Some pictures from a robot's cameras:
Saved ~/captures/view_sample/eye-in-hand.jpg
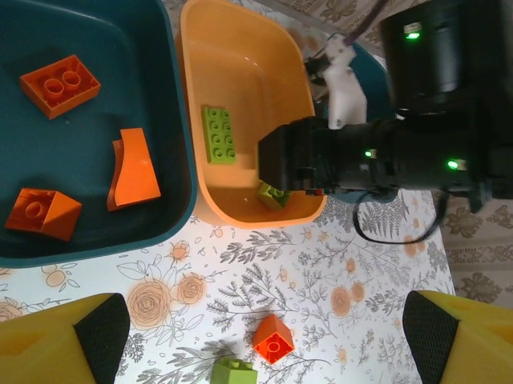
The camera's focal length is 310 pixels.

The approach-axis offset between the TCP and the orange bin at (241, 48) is 369 mm.
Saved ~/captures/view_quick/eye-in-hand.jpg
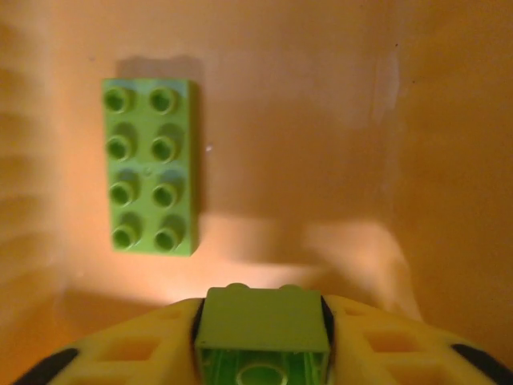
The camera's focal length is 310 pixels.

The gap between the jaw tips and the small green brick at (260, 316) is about 12 mm.
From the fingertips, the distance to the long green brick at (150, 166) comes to 62 mm.
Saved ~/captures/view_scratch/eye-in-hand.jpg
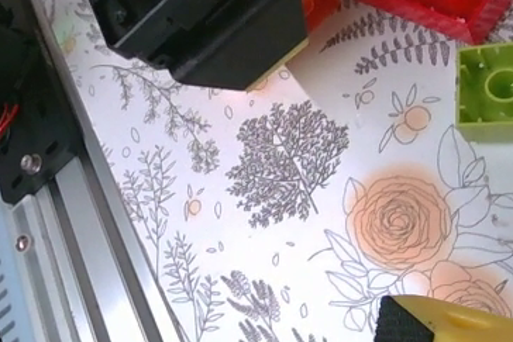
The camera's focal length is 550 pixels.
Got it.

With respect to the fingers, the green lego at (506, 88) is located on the right.
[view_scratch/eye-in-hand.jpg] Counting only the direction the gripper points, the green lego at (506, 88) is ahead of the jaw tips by 112 mm.
